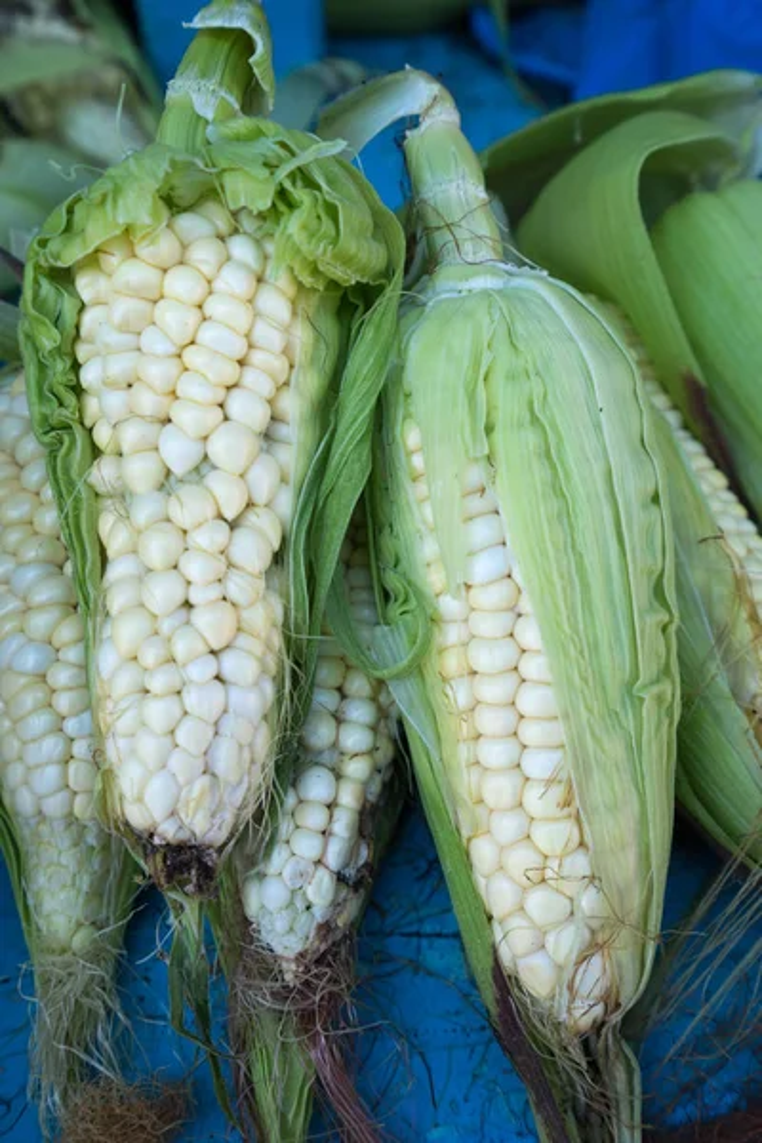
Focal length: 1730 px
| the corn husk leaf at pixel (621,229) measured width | 2.8 inches |
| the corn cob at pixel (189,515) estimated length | 5.9 inches |
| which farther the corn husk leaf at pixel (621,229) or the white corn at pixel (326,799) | the corn husk leaf |
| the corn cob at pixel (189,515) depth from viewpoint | 16.0 inches |
